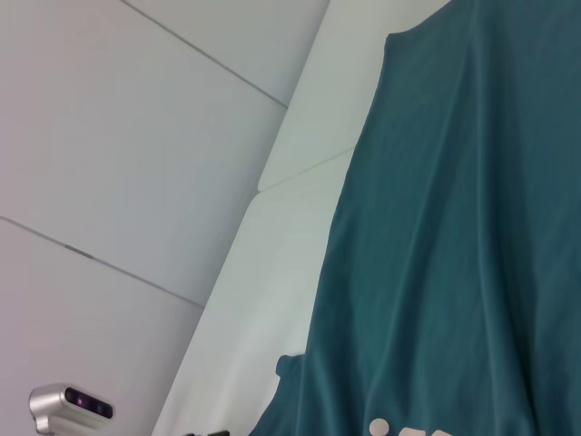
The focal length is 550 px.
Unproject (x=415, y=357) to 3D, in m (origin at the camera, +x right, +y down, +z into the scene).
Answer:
(0.084, 0.096, 0.389)

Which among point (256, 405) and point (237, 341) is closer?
point (256, 405)

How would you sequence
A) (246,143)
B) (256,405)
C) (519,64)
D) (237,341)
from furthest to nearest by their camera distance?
(246,143)
(237,341)
(256,405)
(519,64)

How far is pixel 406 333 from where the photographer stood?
404 mm

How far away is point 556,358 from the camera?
29.4cm

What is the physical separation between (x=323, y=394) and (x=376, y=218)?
0.172m

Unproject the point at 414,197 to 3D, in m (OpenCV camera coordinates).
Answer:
(0.105, -0.021, 0.488)

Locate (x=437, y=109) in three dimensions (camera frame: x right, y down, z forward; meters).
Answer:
(0.134, -0.106, 0.526)

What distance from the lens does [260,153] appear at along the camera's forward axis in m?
1.034

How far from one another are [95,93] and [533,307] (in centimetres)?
78.5

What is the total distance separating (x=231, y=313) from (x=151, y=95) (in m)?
0.414

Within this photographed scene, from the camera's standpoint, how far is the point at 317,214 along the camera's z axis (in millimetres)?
677

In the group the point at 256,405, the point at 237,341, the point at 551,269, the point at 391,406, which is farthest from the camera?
the point at 237,341

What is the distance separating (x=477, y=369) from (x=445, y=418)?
0.037 meters

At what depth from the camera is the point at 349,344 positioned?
46.4 centimetres

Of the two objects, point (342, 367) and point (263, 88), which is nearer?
point (342, 367)

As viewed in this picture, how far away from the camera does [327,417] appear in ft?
1.436

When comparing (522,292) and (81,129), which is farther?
(81,129)

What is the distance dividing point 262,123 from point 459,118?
1.978 ft

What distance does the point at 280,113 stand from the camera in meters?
1.057

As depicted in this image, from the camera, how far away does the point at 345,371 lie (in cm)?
45.0

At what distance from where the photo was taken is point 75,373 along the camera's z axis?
0.879m

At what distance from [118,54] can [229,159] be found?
0.253 metres
